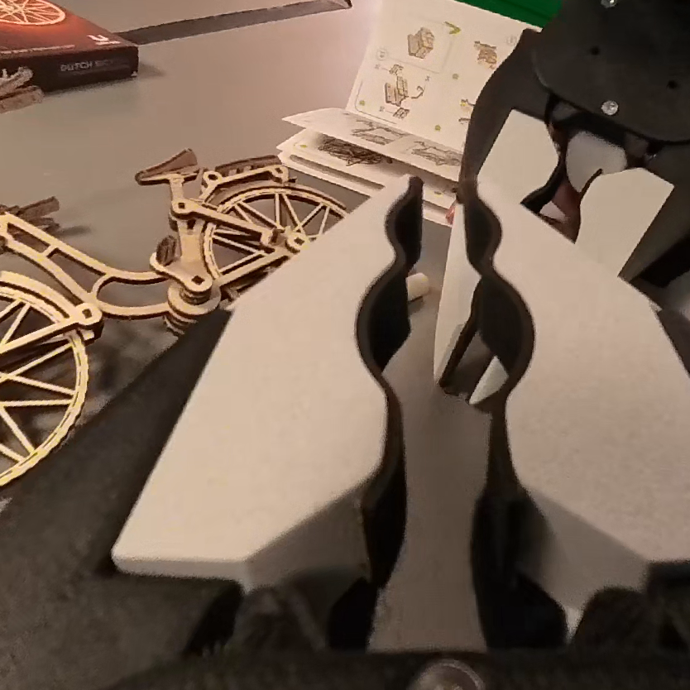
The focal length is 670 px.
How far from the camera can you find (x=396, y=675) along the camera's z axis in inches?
2.21

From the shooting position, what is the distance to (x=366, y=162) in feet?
1.14

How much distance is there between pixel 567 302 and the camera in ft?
0.31

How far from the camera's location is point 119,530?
0.07 metres

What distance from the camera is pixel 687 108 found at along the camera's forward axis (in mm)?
202

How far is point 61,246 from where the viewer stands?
0.755 ft

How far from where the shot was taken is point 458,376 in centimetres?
24.3

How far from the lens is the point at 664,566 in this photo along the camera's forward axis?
6.3 centimetres
